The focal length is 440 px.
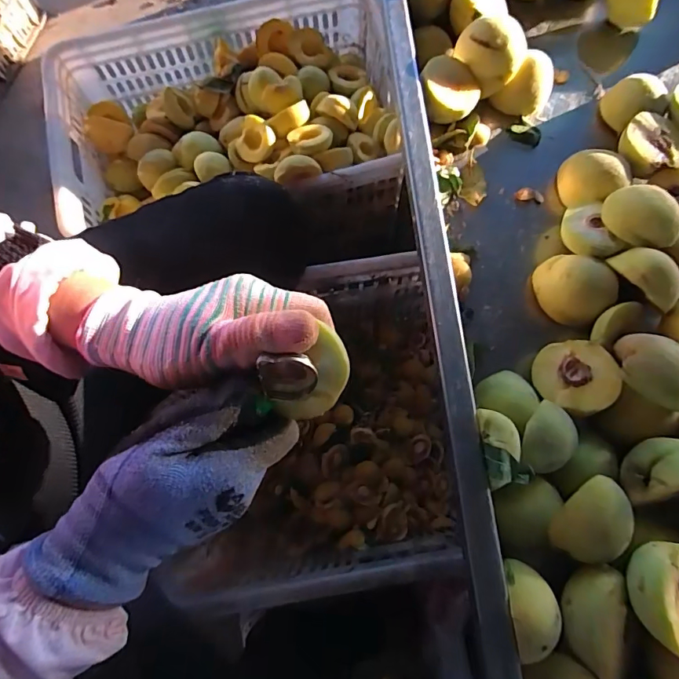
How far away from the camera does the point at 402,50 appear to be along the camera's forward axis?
41.4 cm

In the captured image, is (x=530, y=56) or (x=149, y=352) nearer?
(x=149, y=352)

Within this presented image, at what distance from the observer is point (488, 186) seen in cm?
43.1

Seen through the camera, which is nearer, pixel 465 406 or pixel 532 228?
pixel 465 406

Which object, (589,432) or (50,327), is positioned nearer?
(50,327)

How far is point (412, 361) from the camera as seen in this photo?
0.709 meters

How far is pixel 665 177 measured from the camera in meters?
0.405

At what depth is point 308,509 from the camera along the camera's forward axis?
0.573 m

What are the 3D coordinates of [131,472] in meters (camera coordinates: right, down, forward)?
(-0.106, 0.068, 0.226)

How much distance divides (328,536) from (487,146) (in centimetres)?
49.3

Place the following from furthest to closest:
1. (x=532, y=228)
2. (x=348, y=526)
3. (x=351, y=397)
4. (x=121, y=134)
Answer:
(x=121, y=134) > (x=351, y=397) > (x=348, y=526) > (x=532, y=228)

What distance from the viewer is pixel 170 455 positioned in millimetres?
228

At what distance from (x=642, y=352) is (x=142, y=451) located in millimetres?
348

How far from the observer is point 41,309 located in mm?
248

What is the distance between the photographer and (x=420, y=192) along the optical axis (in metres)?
0.371

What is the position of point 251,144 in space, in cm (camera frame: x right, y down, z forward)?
(-12.7, -28.2, 63.7)

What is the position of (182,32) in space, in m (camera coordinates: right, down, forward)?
(-0.245, -0.480, 0.688)

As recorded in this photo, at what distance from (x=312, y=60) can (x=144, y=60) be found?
10.80 inches

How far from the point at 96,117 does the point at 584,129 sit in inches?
26.68

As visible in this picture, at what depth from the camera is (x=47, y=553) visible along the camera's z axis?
0.226m

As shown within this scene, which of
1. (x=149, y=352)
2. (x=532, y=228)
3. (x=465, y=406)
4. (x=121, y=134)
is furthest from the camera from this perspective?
(x=121, y=134)

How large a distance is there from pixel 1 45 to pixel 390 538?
4.157 ft

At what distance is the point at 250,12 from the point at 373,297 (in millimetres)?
495
